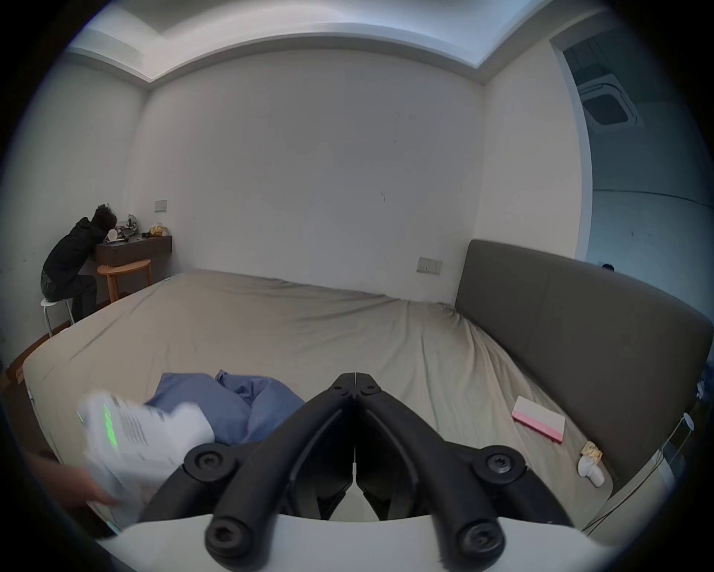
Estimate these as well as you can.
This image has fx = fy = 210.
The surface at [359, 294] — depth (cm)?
135.2 cm
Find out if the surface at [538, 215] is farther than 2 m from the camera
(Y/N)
N
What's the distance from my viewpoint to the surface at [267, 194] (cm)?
122.0 cm
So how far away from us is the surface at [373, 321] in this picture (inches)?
39.7 in
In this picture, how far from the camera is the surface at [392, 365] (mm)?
685 mm
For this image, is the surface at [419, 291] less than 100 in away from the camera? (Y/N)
Y
